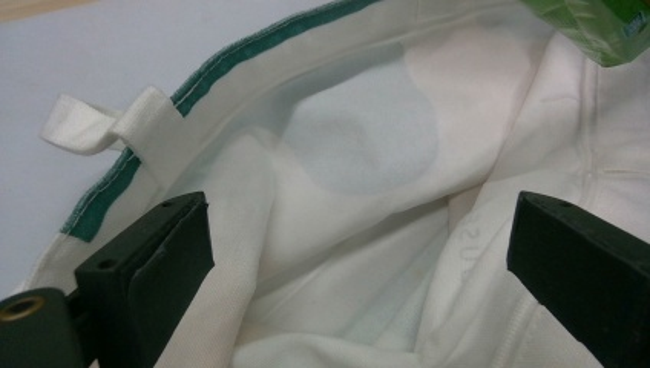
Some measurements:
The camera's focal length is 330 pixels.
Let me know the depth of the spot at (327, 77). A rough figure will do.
Approximately 193 millimeters.
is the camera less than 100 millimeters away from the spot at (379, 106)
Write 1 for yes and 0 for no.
0
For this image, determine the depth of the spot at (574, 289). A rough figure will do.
Approximately 68 millimeters.
